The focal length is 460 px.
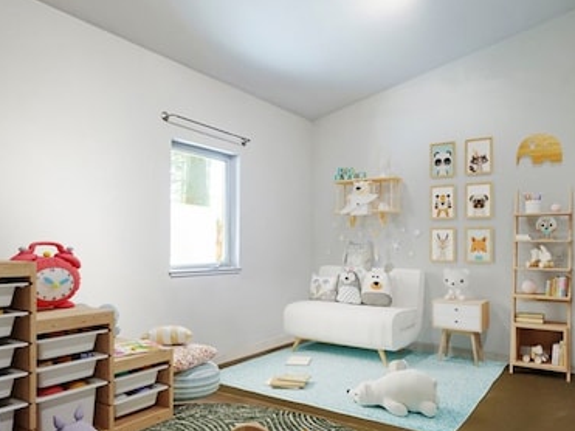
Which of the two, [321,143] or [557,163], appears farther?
[321,143]

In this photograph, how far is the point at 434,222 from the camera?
4422 mm

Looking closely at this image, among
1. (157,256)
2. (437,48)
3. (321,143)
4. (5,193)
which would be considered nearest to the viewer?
(5,193)

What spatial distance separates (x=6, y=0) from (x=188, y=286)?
2106mm

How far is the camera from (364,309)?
398 cm

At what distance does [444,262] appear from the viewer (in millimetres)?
4343

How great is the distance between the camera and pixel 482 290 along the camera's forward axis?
163 inches

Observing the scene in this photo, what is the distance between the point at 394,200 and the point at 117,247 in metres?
2.69

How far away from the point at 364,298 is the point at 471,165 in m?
1.57

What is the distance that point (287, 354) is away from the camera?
421 cm

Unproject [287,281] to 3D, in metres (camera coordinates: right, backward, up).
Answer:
(0.01, -4.78, -0.69)

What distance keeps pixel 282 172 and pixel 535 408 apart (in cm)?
304

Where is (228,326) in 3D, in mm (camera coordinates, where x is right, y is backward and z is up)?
(-511, -4020, -978)

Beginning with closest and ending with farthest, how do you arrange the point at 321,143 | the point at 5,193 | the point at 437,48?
the point at 5,193 → the point at 437,48 → the point at 321,143

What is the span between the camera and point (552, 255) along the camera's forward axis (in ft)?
12.5

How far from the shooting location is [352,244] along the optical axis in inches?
191

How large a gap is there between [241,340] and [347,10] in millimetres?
2819

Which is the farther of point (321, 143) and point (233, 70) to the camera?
point (321, 143)

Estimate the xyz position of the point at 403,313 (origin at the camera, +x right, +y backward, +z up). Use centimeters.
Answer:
(100, -388, -85)

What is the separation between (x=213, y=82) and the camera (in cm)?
398

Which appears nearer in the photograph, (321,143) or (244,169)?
(244,169)

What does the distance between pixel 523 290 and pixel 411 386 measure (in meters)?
1.73

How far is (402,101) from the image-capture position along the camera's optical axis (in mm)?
4681
